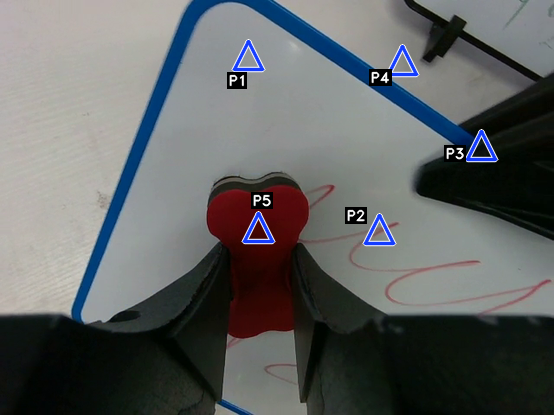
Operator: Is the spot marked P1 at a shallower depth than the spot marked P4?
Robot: yes
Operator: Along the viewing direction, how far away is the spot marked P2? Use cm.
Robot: roughly 14.7 centimeters
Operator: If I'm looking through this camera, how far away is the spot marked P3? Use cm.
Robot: roughly 11.5 centimeters
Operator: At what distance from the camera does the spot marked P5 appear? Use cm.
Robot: roughly 13.1 centimeters
